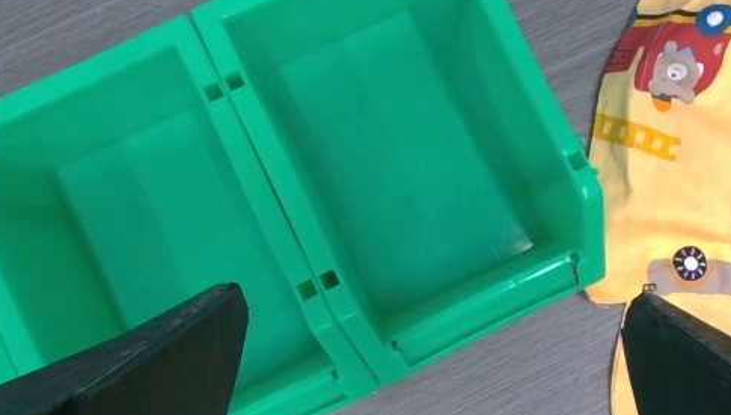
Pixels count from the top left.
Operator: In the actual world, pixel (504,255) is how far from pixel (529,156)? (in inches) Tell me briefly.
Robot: Best guess: 2.5 in.
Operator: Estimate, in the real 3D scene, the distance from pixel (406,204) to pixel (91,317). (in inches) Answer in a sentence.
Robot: It comes to 6.4 in.
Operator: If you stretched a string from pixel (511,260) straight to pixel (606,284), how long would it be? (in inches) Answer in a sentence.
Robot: I'd say 2.0 in.
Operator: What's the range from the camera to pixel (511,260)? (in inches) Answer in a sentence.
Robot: It's about 12.9 in away.
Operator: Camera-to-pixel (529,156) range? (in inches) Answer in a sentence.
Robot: Its depth is about 11.7 in.
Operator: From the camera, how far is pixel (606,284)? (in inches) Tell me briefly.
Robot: Looks like 12.8 in.
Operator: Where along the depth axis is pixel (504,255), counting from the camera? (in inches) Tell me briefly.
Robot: 13.2 in, roughly.
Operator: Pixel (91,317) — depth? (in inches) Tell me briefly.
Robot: 12.9 in or so.
